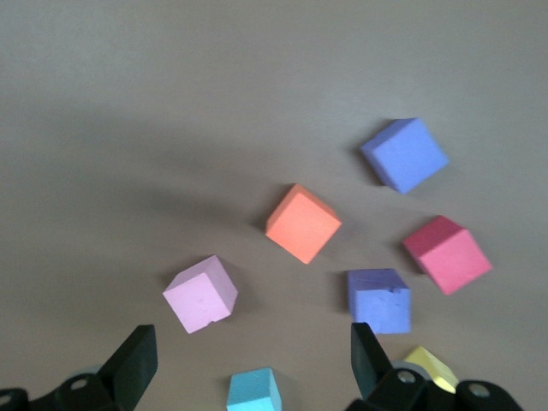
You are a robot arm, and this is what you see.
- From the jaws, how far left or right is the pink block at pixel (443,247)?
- 20.3 cm to the right or so.
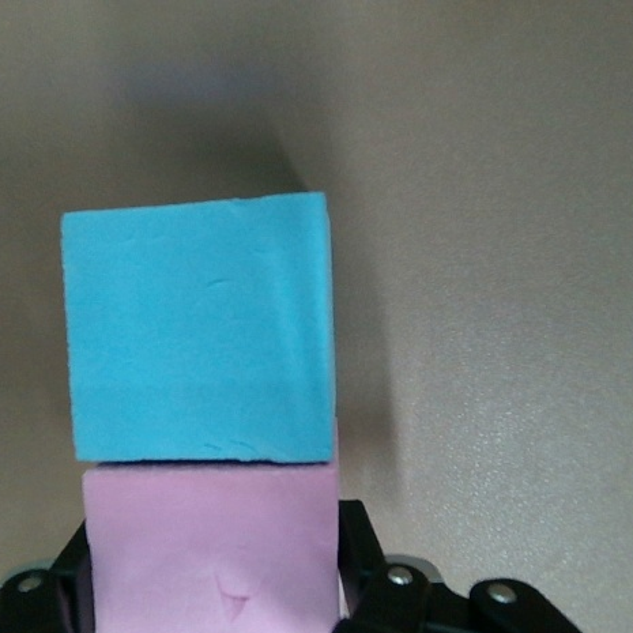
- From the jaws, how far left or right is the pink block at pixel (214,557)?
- 0.1 cm to the left or so.
